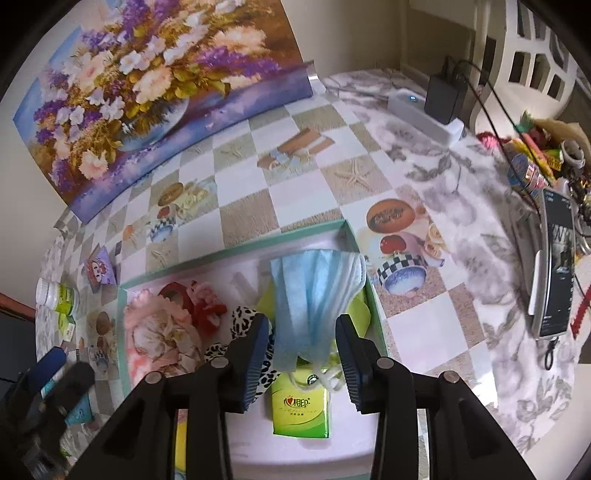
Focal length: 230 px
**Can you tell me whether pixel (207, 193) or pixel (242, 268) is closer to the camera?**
pixel (242, 268)

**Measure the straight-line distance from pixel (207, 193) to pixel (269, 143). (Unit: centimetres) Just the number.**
10.9

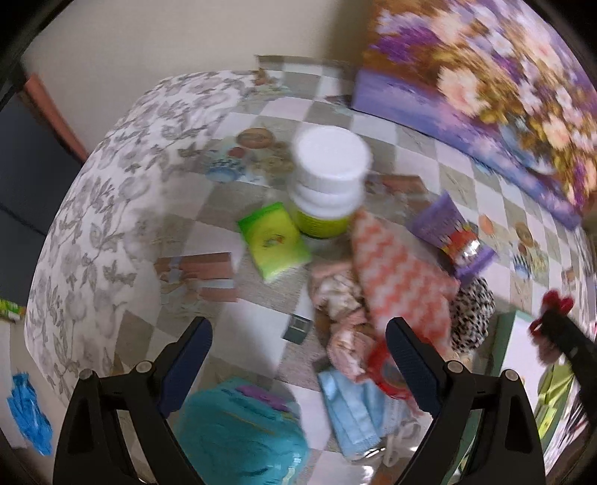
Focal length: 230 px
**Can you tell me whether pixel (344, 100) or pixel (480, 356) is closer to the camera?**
pixel (480, 356)

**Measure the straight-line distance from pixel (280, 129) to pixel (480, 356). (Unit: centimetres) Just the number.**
37.6

